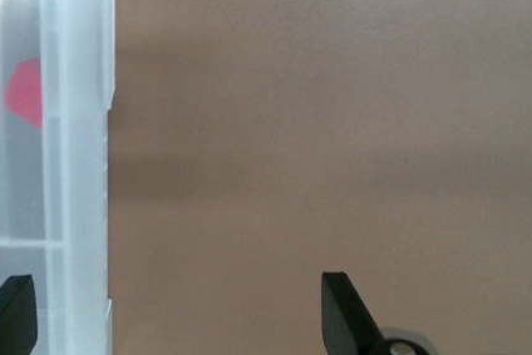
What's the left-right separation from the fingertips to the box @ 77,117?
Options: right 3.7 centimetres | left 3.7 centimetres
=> left 3.7 centimetres
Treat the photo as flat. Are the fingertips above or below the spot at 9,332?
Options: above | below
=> above
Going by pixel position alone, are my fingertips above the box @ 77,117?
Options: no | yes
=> no
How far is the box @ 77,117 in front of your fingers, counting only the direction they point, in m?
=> 0.015 metres.
